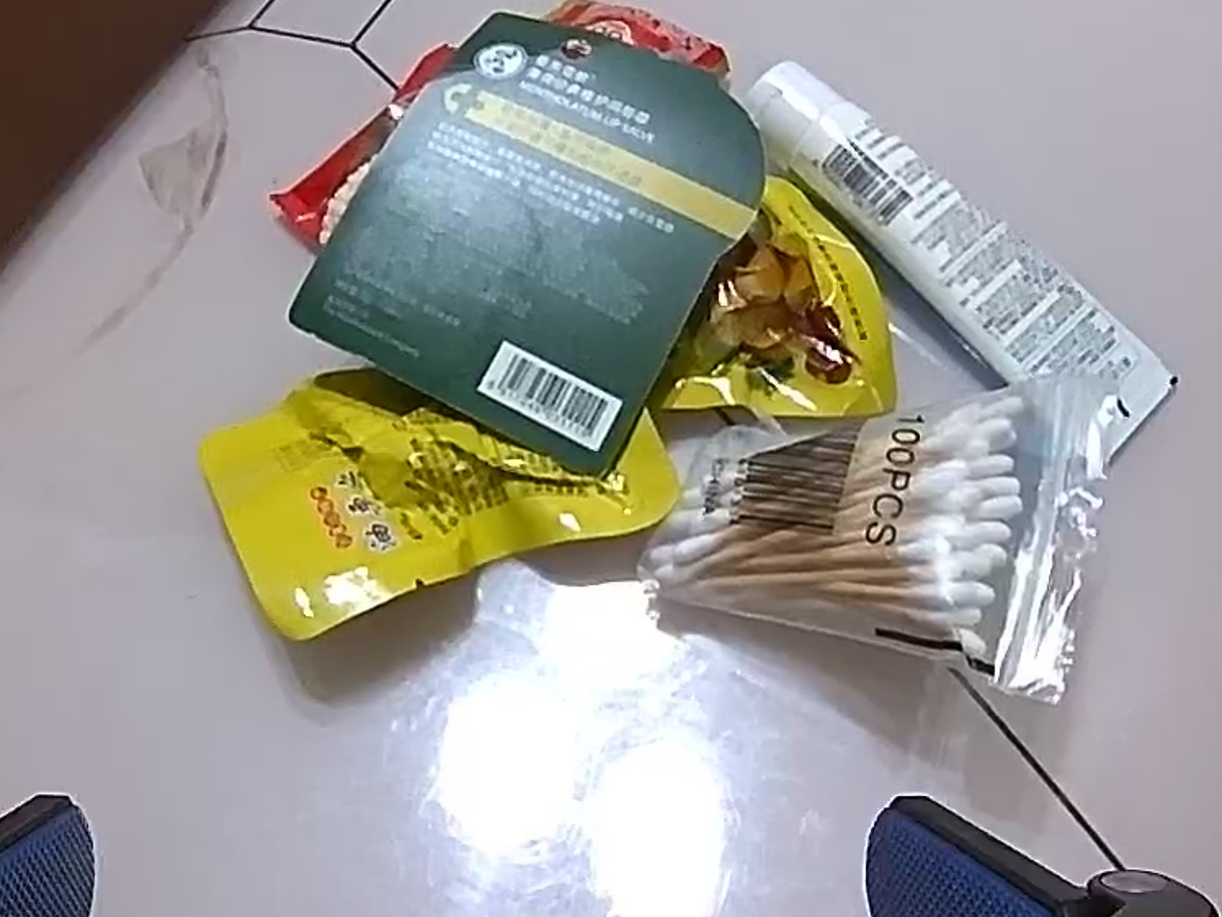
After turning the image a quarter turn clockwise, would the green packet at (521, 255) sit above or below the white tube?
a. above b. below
a
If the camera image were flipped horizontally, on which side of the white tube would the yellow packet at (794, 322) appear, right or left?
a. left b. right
b
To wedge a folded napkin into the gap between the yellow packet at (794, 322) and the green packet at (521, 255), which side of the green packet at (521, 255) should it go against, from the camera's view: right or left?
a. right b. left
a
